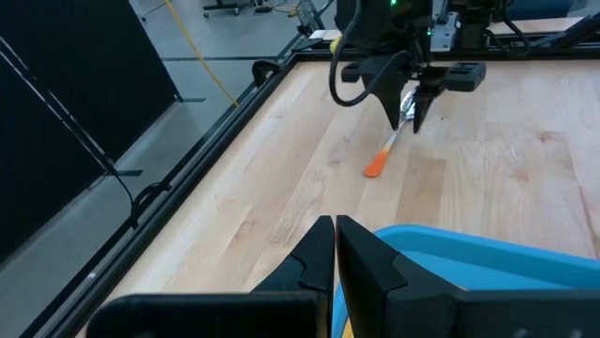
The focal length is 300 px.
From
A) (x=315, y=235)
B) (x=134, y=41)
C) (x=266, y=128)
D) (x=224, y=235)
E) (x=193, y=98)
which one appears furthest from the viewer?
(x=193, y=98)

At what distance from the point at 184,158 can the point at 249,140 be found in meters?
1.716

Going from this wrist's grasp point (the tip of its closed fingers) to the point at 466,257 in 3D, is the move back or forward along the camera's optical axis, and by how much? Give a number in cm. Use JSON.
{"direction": "forward", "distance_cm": 19.7}

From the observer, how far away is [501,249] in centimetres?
29.0

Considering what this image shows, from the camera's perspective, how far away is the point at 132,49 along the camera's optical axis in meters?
2.252

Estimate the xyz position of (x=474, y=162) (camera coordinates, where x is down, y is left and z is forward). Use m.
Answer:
(-0.012, -0.228, 0.399)

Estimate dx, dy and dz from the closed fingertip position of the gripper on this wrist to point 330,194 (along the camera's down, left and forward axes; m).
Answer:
(0.011, -0.028, 0.302)

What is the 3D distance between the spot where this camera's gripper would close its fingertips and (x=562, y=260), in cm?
28.3

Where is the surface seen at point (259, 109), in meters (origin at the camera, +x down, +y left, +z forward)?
(-0.126, 0.086, 0.607)

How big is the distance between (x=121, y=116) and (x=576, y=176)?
2521 mm

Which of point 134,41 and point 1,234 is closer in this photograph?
point 1,234

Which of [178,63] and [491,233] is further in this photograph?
[178,63]

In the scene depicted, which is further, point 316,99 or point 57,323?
point 316,99

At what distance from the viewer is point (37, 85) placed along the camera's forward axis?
5.575 ft

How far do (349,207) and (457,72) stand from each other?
203 mm

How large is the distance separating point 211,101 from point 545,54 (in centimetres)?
244.3

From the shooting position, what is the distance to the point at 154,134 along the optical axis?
2414mm

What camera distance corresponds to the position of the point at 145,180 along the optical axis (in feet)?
6.595

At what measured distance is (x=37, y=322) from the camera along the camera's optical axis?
1371 millimetres

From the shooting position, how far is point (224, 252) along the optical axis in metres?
0.379

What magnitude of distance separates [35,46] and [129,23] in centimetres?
69.5

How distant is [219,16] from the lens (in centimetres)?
425.9

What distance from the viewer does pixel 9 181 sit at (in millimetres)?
1630

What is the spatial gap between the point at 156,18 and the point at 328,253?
5.584 m

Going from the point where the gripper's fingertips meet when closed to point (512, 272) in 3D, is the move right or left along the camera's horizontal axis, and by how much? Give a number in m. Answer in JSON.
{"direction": "right", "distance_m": 0.193}

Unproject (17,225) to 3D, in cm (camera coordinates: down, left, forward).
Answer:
(29.9, 159.6, 168.2)

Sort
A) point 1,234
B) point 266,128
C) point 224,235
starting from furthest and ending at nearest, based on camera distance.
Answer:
point 1,234
point 266,128
point 224,235
